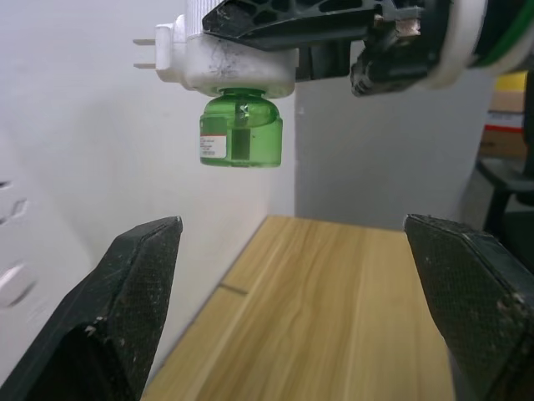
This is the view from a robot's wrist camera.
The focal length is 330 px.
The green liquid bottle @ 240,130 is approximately 3.7 centimetres in width.
